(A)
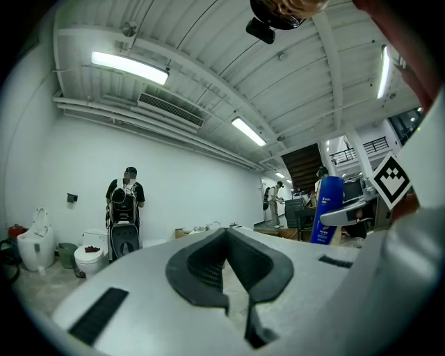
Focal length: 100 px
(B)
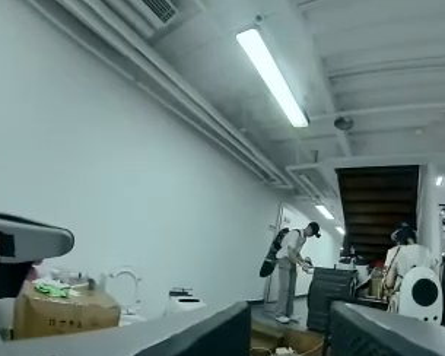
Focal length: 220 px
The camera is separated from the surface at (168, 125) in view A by 1.8 meters.
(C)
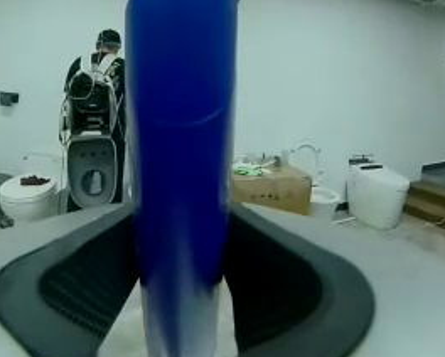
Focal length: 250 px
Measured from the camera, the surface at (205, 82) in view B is 2.6 meters away.
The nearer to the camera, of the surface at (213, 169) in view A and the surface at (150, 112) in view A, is the surface at (150, 112) in view A.
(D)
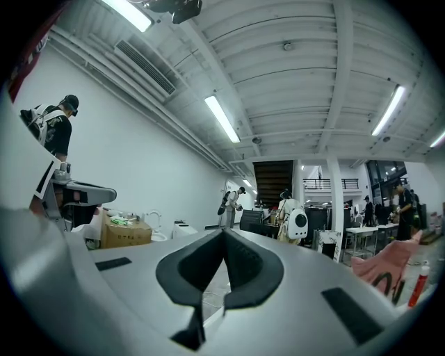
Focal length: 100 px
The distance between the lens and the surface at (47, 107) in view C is 2.0 meters.
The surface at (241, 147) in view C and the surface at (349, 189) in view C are 1.3 meters apart.
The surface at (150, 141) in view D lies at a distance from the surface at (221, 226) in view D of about 4.0 meters.
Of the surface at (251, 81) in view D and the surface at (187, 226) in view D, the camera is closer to the surface at (251, 81) in view D.
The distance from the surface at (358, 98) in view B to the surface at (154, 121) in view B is 2.3 meters.
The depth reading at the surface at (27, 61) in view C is 1.8 meters.
